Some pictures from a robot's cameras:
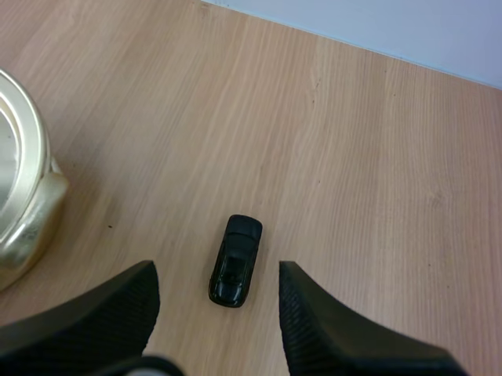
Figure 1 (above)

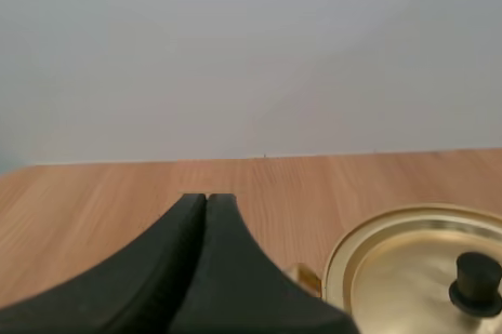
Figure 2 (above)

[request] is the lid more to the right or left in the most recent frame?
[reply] Right
